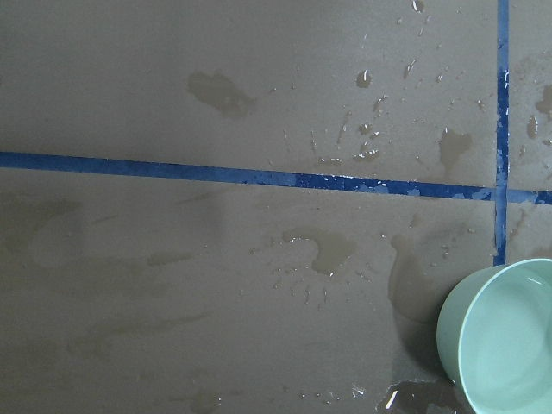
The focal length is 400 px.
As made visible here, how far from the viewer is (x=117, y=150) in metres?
0.260

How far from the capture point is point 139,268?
0.260 m

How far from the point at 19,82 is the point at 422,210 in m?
0.284

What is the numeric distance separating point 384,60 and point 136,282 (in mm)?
233

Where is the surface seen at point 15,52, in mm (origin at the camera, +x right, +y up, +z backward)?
(-164, 99, -251)

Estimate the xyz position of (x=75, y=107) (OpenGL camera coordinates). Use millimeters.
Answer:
(-128, 65, -256)

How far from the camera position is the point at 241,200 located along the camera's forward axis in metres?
0.273

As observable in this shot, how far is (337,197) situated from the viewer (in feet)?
0.935

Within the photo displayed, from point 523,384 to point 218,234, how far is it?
25.0cm

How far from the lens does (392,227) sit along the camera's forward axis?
29.2 centimetres

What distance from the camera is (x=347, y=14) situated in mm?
290

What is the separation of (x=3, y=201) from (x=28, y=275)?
0.049 meters

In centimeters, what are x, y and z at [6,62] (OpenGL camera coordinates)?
(-16.9, 9.2, -24.9)

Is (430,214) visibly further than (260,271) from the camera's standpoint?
Yes

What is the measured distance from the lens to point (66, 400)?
25.1 cm

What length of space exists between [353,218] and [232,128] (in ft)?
0.346

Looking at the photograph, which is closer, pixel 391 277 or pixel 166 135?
pixel 166 135

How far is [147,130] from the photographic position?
0.864 feet

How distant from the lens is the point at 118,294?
0.258 metres

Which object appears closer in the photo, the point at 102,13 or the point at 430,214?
the point at 102,13

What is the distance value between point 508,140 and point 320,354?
0.217m
